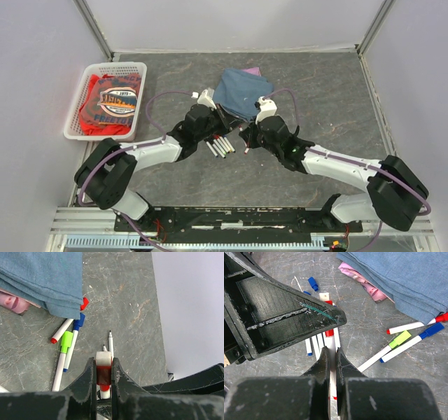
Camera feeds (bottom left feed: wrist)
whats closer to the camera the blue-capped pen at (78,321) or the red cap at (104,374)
Looks like the red cap.
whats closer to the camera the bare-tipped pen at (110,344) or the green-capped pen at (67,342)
Looks like the green-capped pen.
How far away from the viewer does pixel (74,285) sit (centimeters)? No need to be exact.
Estimated at 25 centimeters.
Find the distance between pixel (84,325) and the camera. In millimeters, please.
306 millimeters or so.
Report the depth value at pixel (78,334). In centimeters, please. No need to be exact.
Close to 29 centimeters.
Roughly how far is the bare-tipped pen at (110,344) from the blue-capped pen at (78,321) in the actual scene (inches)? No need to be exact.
They're about 4 inches apart.
